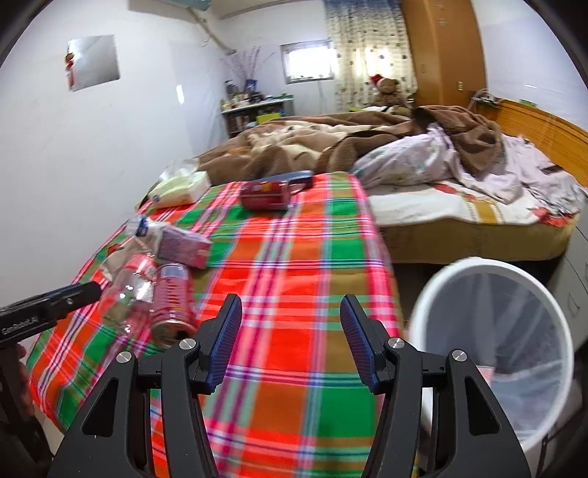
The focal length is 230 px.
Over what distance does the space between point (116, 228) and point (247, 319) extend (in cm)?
130.0

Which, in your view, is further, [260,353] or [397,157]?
[397,157]

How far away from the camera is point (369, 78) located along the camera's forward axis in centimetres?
186.4

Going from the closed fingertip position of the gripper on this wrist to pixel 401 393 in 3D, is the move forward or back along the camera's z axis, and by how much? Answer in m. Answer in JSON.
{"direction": "back", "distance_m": 0.079}

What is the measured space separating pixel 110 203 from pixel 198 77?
4.879ft

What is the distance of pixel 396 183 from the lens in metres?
0.624

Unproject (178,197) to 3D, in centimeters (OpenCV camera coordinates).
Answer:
(-25.2, -10.9, 47.2)

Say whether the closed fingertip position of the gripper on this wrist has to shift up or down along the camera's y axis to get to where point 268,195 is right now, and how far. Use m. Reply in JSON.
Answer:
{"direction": "up", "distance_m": 0.117}

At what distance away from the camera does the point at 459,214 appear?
493mm

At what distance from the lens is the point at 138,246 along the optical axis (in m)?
0.293

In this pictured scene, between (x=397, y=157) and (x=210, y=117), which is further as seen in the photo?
(x=210, y=117)

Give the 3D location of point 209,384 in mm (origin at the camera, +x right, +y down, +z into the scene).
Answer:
(-26, 46, 62)

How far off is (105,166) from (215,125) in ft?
4.436

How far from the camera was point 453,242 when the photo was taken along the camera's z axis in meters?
0.519

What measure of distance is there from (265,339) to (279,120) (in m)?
1.700

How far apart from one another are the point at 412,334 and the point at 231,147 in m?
0.947

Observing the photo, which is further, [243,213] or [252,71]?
[252,71]

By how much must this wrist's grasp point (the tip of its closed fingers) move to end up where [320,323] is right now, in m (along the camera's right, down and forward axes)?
(0.029, 0.037, 0.073)

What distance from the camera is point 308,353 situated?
0.180 m

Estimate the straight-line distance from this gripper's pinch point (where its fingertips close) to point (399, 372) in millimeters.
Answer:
79

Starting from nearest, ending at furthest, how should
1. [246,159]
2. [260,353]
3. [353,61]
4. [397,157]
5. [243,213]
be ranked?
[260,353]
[243,213]
[397,157]
[246,159]
[353,61]

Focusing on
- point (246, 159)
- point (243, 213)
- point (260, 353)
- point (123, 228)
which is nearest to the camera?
point (260, 353)

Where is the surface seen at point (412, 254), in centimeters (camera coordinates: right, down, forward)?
(35.0, 2.7, 57.1)

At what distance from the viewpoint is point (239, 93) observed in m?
2.158

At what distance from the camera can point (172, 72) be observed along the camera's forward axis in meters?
1.272

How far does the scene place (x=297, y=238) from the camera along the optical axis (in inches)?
12.33

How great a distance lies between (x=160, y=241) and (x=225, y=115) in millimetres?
2402
